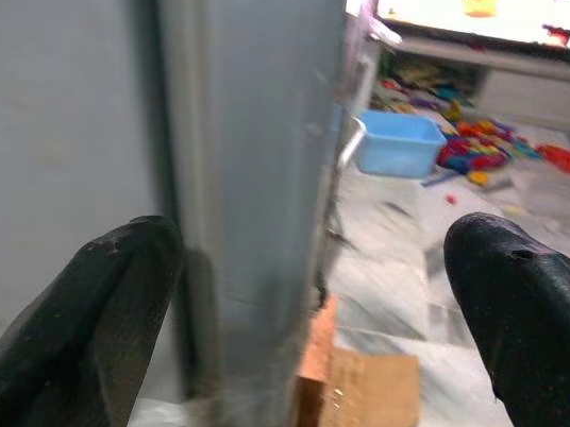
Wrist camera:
In the real scene, the point at column 158, row 125 and the point at column 44, row 113 are separated by 29mm, point to point.
From the lens, the point at column 236, row 1 is about 89mm away.
The z-distance from the camera to the point at column 38, row 79 is 105mm.
